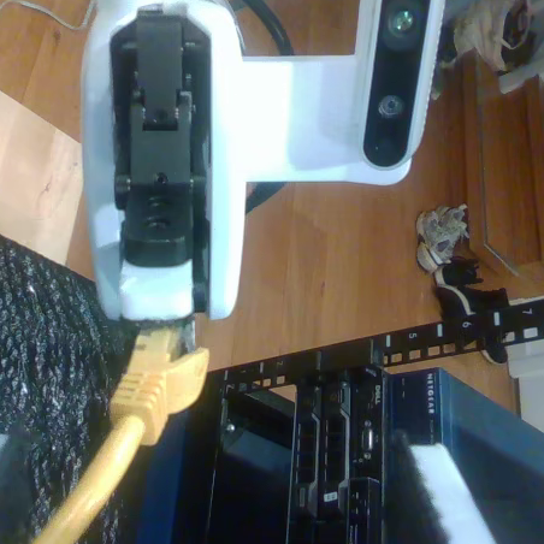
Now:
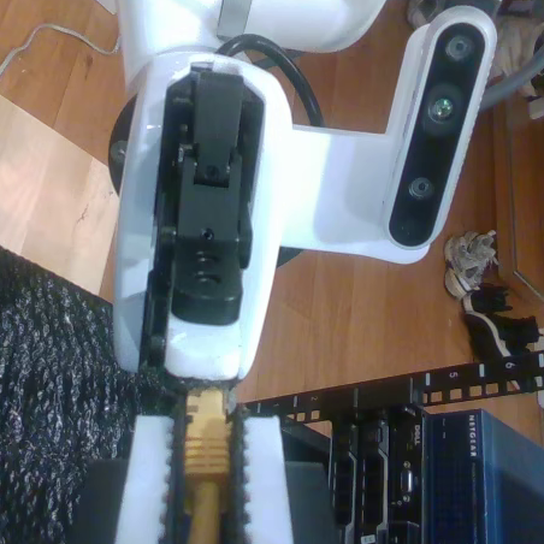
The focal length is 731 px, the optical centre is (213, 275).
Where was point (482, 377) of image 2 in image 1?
[439, 337]
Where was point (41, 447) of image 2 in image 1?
[6, 413]
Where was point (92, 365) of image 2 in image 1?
[56, 333]
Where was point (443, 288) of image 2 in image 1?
[415, 262]
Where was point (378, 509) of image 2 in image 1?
[340, 467]
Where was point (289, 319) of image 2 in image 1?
[263, 294]
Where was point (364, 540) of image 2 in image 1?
[326, 498]
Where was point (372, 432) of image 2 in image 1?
[334, 394]
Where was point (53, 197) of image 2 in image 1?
[16, 169]
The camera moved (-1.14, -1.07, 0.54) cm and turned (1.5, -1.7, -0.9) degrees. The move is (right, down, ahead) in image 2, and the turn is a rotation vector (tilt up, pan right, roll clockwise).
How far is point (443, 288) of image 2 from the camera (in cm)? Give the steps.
In image 1: (415, 262)
Lens distortion: small
With the camera's turn undone = (415, 262) rotated by (-1.5, 1.7, 0.9) degrees = (439, 284)
Shift in x = 439 - 443 = -4 px, too small to triangulate
Estimated depth ≈ 270.5 cm
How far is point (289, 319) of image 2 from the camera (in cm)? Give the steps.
In image 1: (263, 294)
Lens distortion: small
With the camera's turn undone = (263, 294) rotated by (-1.5, 1.7, 0.9) degrees = (284, 314)
Shift in x = 284 - 289 = -5 px, too small to triangulate
Estimated depth ≈ 200.9 cm
